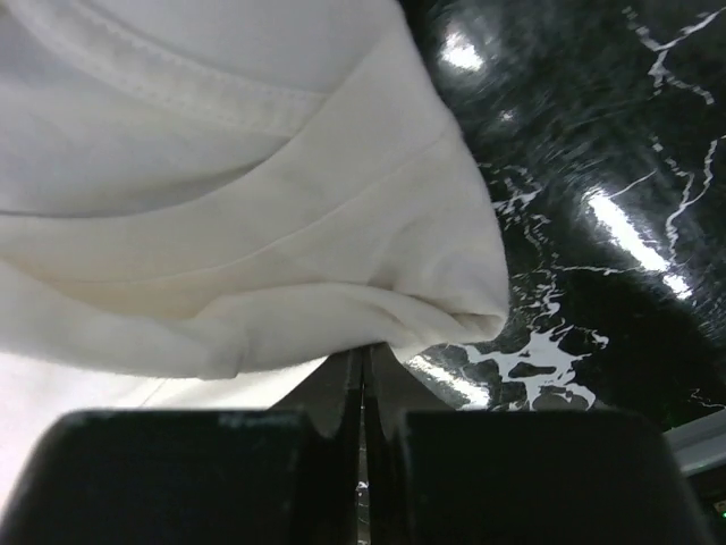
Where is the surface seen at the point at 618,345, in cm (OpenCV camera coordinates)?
(9.2, 2.5, 16.1)

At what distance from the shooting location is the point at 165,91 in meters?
0.096

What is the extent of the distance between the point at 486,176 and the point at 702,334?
11.1cm

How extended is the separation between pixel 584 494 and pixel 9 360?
0.601 ft

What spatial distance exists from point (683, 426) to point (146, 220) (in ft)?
0.769

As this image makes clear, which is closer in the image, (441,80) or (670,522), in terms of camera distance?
(670,522)

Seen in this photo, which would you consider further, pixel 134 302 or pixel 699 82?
pixel 134 302

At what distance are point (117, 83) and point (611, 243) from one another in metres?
0.134

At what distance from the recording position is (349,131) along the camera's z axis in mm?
102

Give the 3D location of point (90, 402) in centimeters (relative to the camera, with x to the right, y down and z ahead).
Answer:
(-10.5, 4.7, 16.6)

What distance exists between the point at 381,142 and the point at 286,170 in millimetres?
24

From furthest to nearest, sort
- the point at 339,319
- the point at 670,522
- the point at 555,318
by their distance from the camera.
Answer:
the point at 555,318
the point at 339,319
the point at 670,522

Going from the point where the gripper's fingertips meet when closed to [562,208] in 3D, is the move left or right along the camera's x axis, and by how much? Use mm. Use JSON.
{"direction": "right", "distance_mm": 55}

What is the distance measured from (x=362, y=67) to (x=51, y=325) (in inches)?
4.59

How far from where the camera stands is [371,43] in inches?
3.61

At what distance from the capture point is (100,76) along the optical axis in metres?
0.095

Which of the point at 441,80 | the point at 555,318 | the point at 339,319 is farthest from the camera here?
the point at 555,318

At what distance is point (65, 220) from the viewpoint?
117mm

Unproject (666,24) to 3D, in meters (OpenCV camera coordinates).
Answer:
(0.062, -0.052, 0.091)

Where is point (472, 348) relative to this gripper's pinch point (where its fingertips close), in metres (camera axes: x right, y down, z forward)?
(0.039, 0.006, 0.010)

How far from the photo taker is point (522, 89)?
0.099 metres

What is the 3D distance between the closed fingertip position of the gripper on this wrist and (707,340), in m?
0.126

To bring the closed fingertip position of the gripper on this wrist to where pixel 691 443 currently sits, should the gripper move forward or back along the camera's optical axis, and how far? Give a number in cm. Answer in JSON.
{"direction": "forward", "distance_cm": 6.1}

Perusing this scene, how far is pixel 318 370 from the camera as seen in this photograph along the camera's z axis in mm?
103

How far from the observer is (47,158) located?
0.106 metres

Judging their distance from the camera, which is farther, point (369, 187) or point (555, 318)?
point (555, 318)

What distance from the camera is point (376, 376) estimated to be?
0.099 metres
